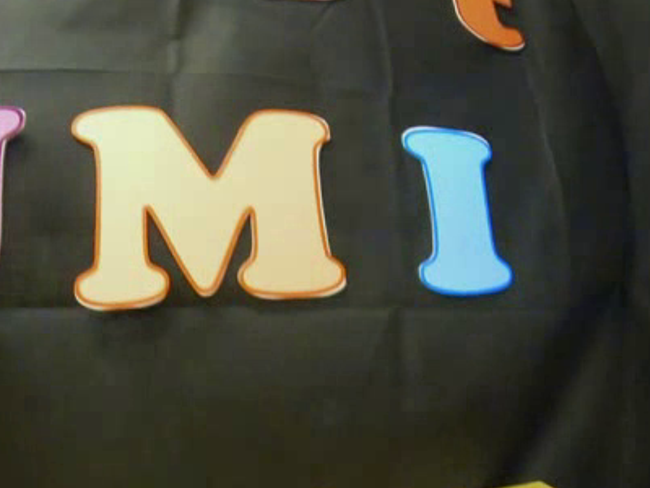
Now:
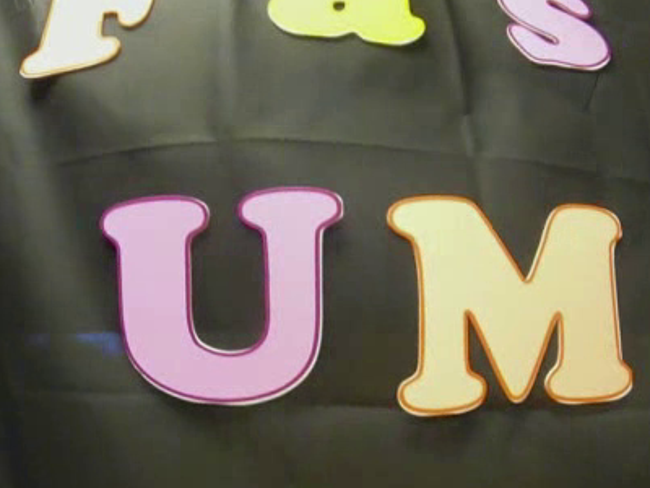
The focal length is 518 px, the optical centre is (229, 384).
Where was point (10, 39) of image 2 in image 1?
out of view
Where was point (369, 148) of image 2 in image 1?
[69, 72]
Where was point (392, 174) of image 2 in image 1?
[88, 93]
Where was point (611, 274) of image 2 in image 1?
[315, 172]
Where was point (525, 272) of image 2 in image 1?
[213, 170]
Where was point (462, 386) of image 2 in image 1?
[142, 279]
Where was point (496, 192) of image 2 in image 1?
[191, 102]
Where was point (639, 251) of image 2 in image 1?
[350, 152]
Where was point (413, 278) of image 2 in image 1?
[93, 180]
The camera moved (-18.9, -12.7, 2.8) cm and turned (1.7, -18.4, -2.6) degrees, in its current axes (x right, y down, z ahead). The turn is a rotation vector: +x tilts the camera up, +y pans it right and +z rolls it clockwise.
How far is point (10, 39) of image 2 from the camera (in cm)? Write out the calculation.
Same point in image 1: out of view, so can't triangulate
Depth ≈ 60.6 cm
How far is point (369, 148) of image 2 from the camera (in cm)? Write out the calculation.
Same point in image 1: (69, 72)
Lens distortion: too large to triangulate
Depth ≈ 57.9 cm
